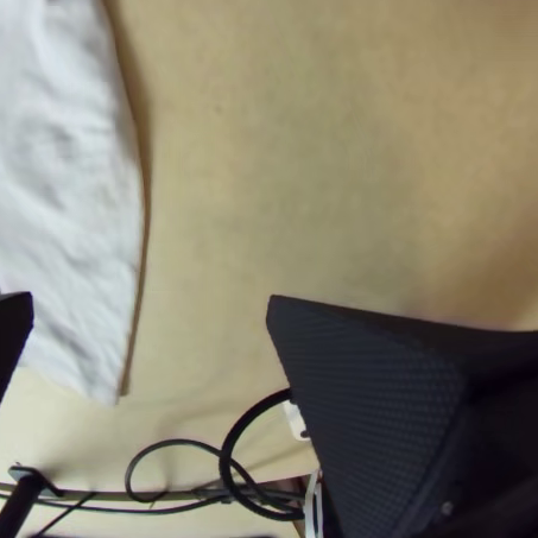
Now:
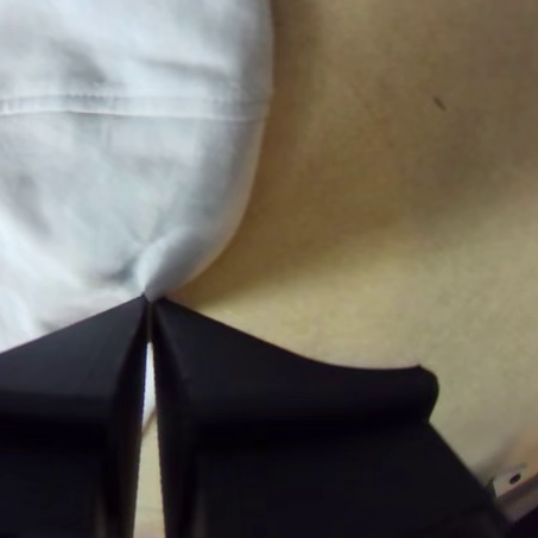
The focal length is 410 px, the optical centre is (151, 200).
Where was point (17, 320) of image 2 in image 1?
[57, 265]
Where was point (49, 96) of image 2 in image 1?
[50, 149]
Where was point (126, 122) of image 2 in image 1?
[82, 154]
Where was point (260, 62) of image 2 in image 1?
[129, 117]
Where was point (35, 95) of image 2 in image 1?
[43, 150]
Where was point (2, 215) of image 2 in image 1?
[38, 207]
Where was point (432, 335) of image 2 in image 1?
[270, 232]
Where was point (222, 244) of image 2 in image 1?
[135, 199]
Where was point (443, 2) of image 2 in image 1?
[208, 62]
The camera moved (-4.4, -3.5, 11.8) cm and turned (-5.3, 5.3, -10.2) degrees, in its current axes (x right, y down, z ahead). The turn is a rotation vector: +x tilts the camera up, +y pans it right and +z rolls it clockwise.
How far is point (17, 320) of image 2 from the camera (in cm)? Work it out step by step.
Same point in image 1: (57, 265)
Lens distortion: too large to triangulate
Estimated depth ≈ 12.2 cm
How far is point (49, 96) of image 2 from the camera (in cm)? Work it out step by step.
Same point in image 1: (50, 149)
Lens distortion: small
With the camera's turn undone = (50, 149) rotated by (5.3, -5.3, 10.2) degrees = (21, 87)
Disparity in x = 21 - 49 = -28 px
Pixels from centre = 21 - 151 = -130 px
Depth = (focal length * move right - pixels from centre * move ahead) / disparity = (410 * (-4.4) - (-130) * 11.8) / (-28) = (-1804 - (-1534)) / (-28) = -270 / (-28) = 9.6 cm
